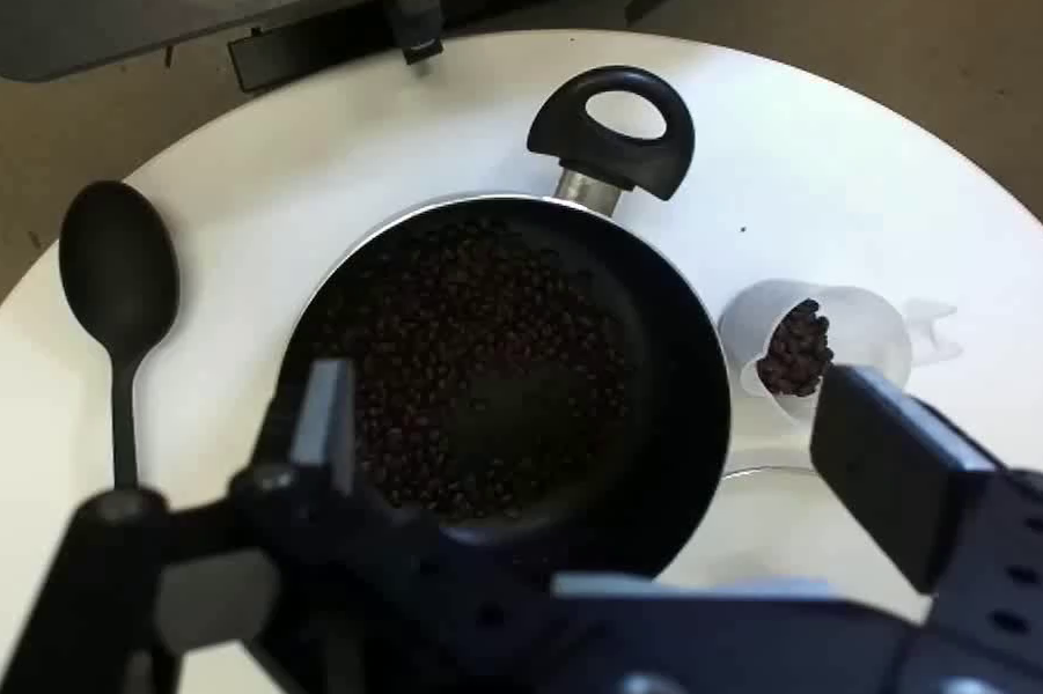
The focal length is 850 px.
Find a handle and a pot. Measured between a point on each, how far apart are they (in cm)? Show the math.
Handle: pixel (618, 159), depth ≈ 43.6 cm
Pot: pixel (612, 523), depth ≈ 55.3 cm
Difference in the image plane ≈ 22.0 cm
Depth difference = 55.3 - 43.6 = 11.7 cm
Total distance = sqrt(difference in the image plane^2 + depth difference^2) = sqrt(22.0^2 + 11.7^2) = 24.9 cm
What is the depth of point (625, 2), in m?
1.353
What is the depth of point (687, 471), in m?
0.513
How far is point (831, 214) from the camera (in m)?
0.552
